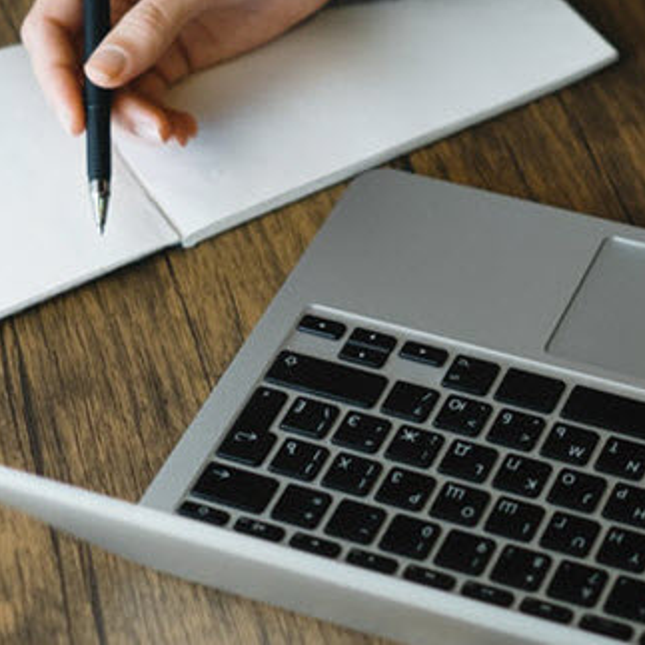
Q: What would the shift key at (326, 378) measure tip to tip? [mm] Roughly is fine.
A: 40 mm
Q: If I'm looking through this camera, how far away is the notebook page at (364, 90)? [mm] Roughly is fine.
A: 865 mm
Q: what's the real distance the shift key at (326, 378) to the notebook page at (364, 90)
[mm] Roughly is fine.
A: 157 mm
